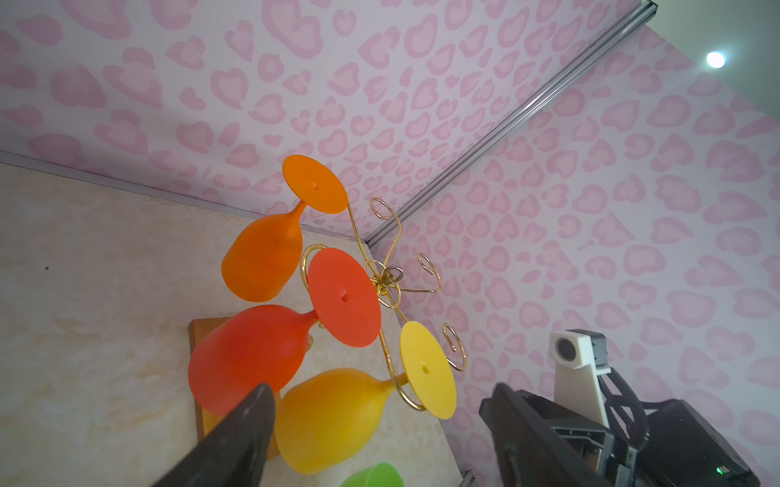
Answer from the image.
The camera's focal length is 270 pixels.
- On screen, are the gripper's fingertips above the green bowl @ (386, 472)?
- Yes.
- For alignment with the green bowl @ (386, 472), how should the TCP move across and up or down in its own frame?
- Right: 0.5 inches, down: 13.3 inches.
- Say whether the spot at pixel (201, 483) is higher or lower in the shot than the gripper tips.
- Lower.
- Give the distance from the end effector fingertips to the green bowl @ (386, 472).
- Approximately 14.3 inches.
